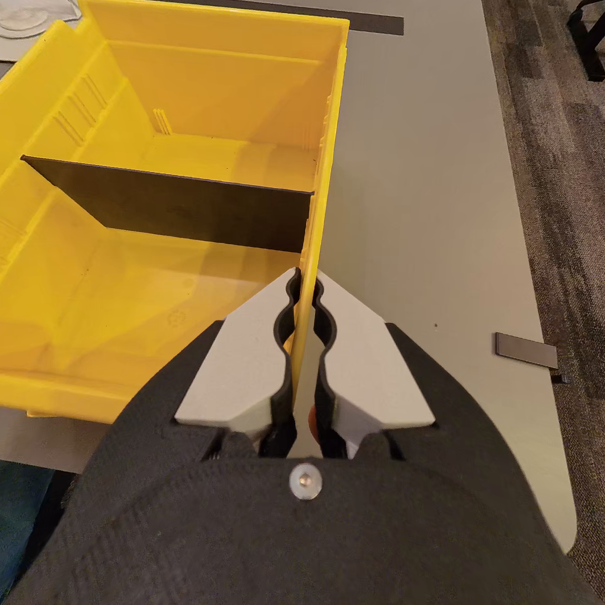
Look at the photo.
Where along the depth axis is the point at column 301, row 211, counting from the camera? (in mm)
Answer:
approximately 183 millimeters
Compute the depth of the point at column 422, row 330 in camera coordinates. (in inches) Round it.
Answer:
approximately 8 inches
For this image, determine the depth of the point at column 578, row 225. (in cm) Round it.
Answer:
approximately 108 centimeters
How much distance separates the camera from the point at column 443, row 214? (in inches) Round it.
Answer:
approximately 10 inches
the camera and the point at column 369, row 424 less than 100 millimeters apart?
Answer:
yes
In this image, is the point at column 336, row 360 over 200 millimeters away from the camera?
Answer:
no
